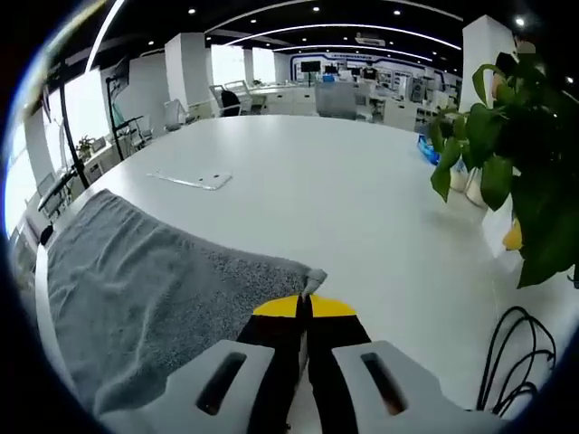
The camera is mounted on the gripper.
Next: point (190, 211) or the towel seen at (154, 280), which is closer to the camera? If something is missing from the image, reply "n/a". towel seen at (154, 280)
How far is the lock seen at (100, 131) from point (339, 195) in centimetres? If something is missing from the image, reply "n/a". n/a
